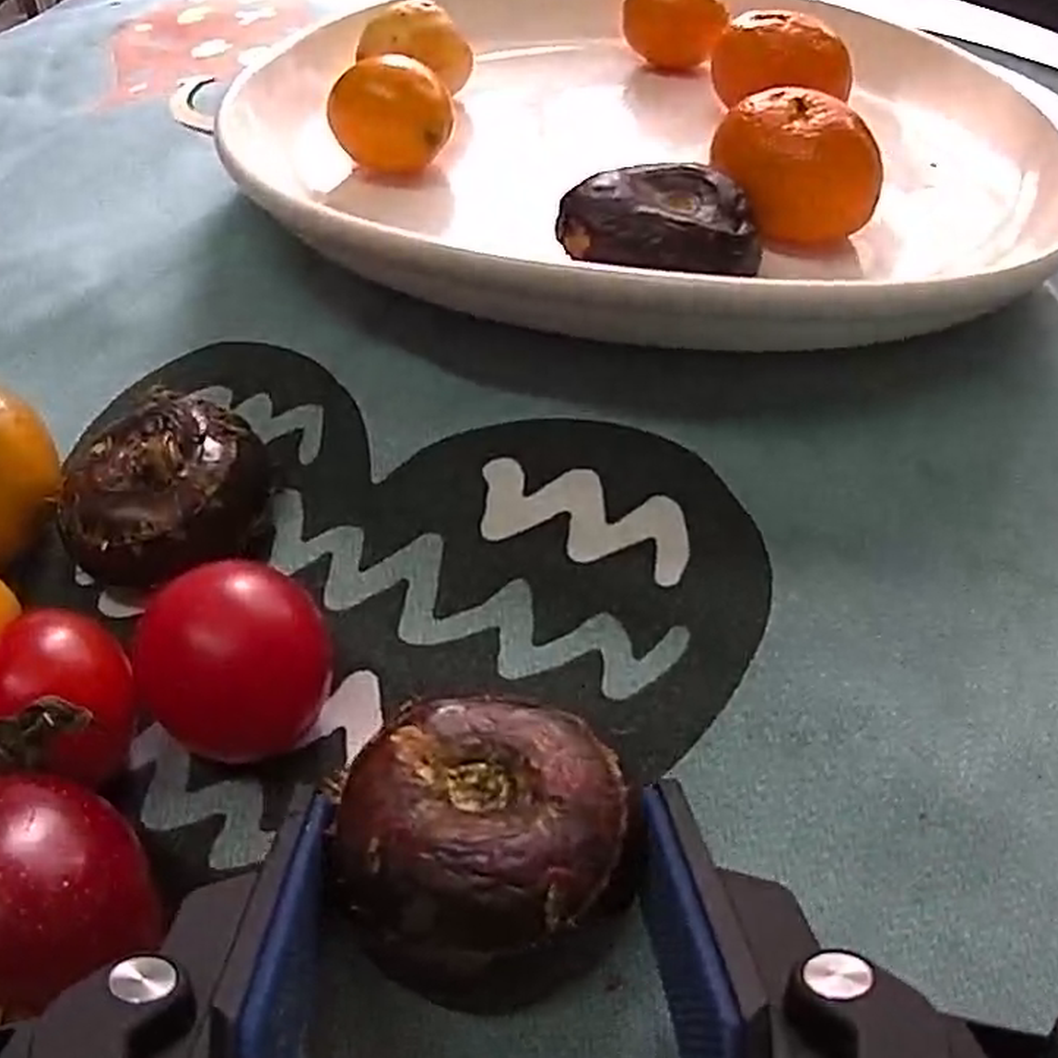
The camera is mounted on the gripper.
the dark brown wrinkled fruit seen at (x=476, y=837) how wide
About 0.04 metres across.
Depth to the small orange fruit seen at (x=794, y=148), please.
0.19 metres or so.
